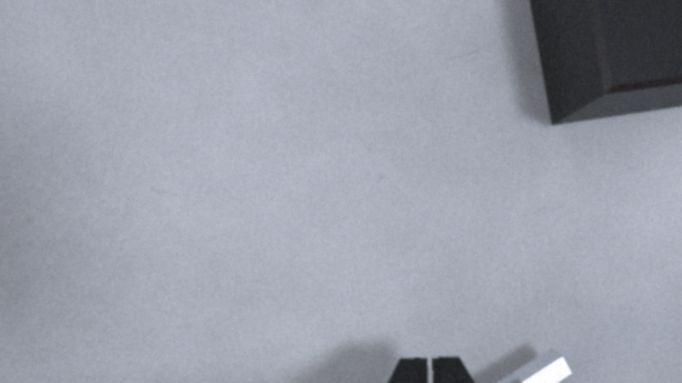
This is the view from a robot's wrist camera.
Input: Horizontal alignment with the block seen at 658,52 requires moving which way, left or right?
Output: Right
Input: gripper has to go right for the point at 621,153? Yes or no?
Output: Yes
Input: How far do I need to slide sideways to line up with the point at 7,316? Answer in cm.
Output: 7.7 centimeters to the left
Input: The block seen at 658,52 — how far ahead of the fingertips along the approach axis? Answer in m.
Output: 0.030 meters
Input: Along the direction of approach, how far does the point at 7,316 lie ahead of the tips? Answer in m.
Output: 0.013 meters
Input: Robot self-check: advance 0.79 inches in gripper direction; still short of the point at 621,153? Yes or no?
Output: Yes
